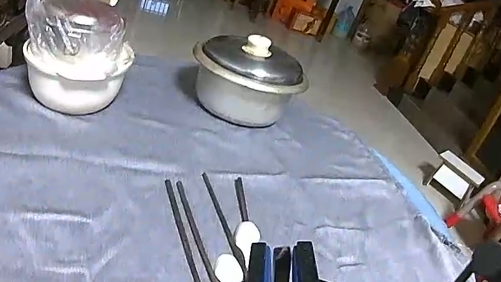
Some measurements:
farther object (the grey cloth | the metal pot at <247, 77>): the metal pot
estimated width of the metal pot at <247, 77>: 19.9 cm
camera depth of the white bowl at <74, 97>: 49.6 cm
